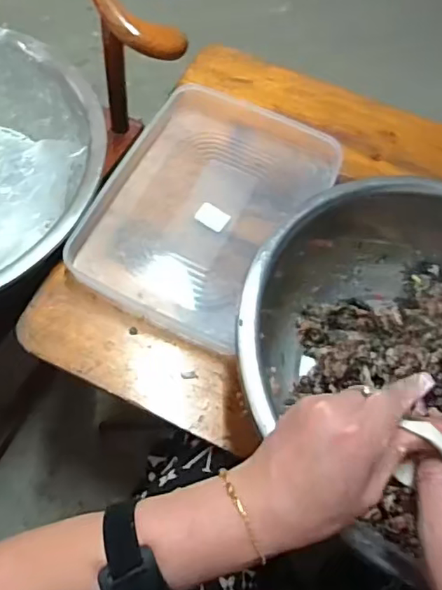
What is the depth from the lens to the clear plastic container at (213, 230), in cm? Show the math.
Opposite edges: (262, 108), (135, 317)
True span parallel to the image plane ≈ 31.3 cm
Apparent span = √((262 − 135)² + (317 − 108)²) = 245 px
Focal length ≈ 550 px
Distance = focal length × true span ÷ apparent span = 550 × 31.3 ÷ 245 = 70.3 cm
